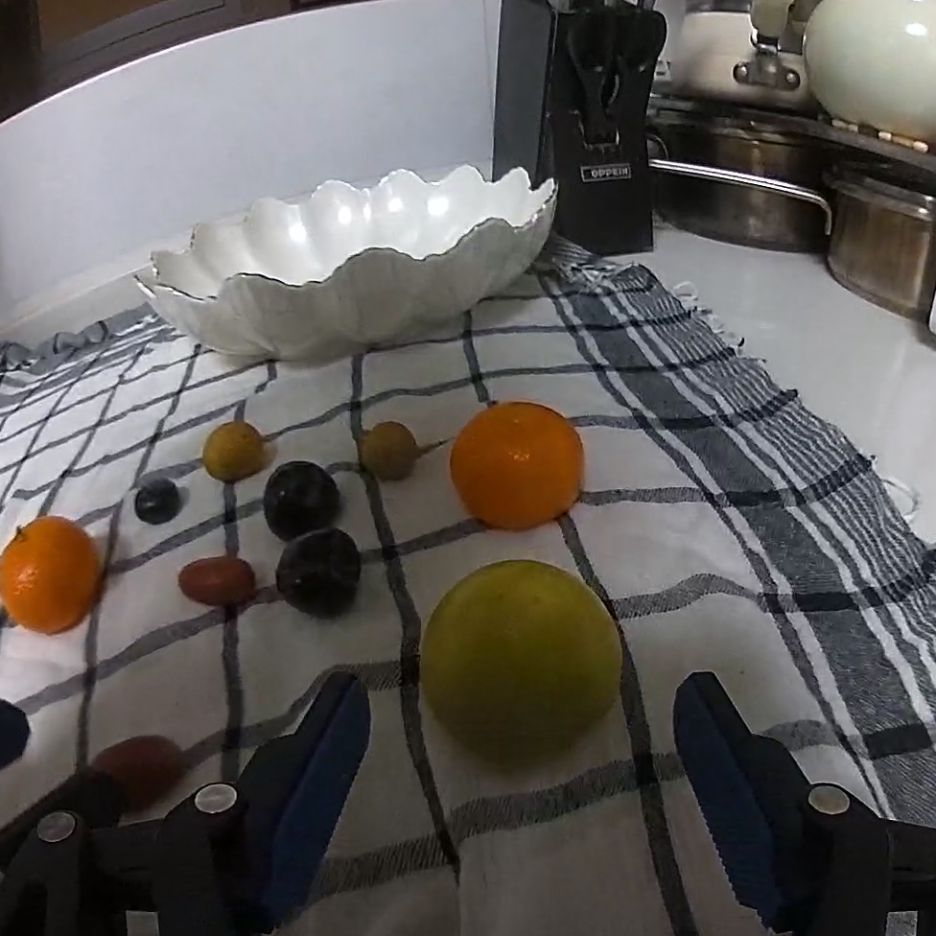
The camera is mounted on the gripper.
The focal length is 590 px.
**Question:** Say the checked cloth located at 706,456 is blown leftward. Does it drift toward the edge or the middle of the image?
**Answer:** The middle

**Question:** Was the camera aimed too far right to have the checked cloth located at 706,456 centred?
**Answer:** No

